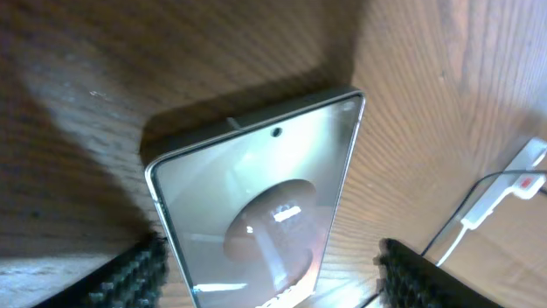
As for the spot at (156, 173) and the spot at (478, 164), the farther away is the spot at (478, 164).
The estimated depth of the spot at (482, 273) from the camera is 86.8 centimeters.
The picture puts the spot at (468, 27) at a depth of 14.8 centimeters.
